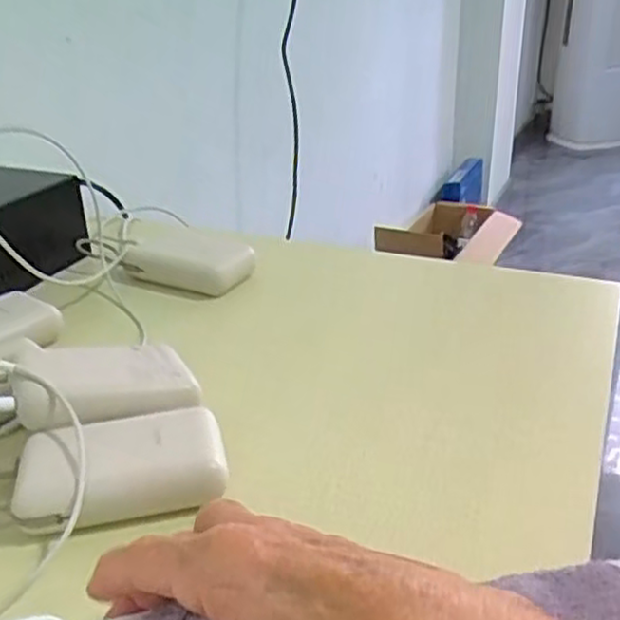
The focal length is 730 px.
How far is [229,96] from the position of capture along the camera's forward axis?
135.5 cm

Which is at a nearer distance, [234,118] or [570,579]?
[570,579]

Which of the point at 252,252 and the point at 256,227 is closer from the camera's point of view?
the point at 252,252

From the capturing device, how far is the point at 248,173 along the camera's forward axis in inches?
58.57

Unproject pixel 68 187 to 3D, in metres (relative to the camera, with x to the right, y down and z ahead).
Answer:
(-0.220, -0.112, 0.669)

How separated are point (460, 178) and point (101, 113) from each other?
4.734 ft

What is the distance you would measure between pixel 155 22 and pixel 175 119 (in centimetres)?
20.2

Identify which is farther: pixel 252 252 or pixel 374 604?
pixel 252 252

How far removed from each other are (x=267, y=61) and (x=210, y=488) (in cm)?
103.7

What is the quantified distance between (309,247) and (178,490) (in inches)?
13.54

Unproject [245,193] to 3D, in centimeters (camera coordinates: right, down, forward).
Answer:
(-13.5, -24.4, 152.9)

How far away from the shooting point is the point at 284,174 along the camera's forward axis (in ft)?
4.79

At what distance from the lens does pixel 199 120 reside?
141.6 centimetres

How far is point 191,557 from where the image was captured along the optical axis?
238 millimetres

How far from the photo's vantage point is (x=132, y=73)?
1380 mm

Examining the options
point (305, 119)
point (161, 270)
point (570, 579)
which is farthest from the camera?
point (305, 119)

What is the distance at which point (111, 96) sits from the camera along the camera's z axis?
142.5 centimetres

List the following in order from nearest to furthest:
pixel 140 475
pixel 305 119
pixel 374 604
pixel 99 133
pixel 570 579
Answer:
pixel 374 604 < pixel 570 579 < pixel 140 475 < pixel 99 133 < pixel 305 119

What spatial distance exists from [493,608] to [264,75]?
3.913 feet

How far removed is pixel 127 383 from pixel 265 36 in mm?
967

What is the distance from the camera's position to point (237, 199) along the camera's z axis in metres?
1.55

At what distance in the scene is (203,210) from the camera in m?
1.56

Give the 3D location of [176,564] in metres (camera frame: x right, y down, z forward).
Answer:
(-0.044, 0.084, 0.242)
